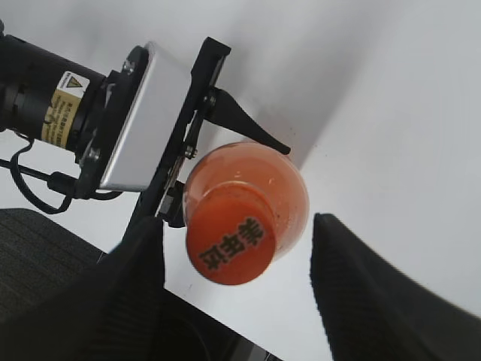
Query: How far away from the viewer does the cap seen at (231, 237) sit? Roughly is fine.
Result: 11 cm
